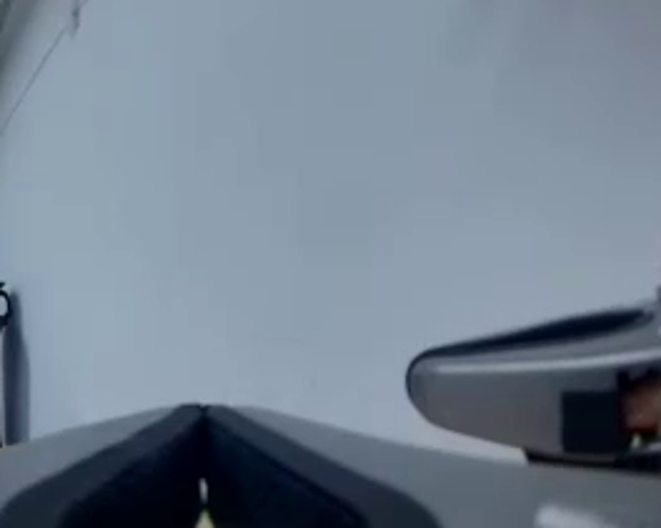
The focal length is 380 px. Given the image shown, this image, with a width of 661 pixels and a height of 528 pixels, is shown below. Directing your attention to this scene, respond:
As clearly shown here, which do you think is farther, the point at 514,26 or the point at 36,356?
the point at 36,356

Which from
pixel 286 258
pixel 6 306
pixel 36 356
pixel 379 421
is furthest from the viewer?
pixel 6 306

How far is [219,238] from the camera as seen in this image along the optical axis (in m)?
0.563

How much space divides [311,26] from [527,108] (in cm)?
30.0

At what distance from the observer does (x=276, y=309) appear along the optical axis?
0.502 m

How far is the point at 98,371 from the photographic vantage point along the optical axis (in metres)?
0.764

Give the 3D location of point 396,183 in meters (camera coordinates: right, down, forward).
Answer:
(0.073, -0.085, 0.423)

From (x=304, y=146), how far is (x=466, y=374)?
401mm

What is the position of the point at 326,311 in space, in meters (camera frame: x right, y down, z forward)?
(-0.003, 0.056, 0.463)

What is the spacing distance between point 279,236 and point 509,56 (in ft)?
1.100

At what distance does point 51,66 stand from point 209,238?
49.04 inches

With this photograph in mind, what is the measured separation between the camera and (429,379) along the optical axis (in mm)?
156

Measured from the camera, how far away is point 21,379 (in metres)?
1.115

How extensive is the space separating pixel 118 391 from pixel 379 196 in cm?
66.8

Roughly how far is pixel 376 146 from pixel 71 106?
3.426 feet

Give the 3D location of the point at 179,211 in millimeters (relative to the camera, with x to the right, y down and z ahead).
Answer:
(-258, -91, 618)

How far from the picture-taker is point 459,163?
388 millimetres

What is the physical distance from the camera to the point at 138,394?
670 mm

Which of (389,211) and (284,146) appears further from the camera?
(284,146)

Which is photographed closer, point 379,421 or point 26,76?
point 379,421

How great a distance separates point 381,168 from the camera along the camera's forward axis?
432 millimetres

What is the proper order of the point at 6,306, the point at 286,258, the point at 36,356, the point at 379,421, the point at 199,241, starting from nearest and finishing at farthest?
the point at 379,421 < the point at 286,258 < the point at 199,241 < the point at 36,356 < the point at 6,306

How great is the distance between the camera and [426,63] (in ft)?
1.320
